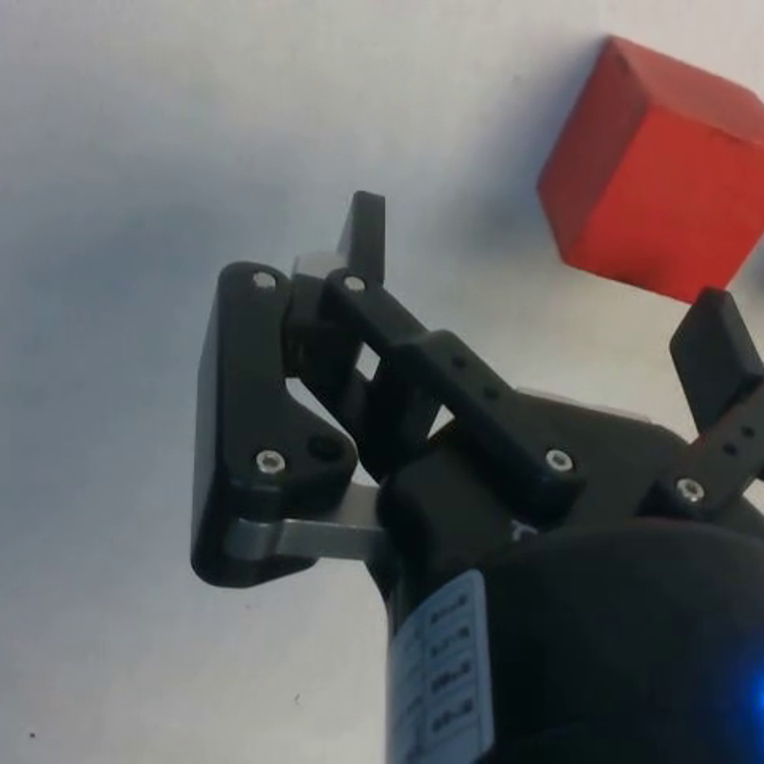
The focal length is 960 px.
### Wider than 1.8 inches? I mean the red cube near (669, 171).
yes

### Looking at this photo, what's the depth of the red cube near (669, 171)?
0.252 metres

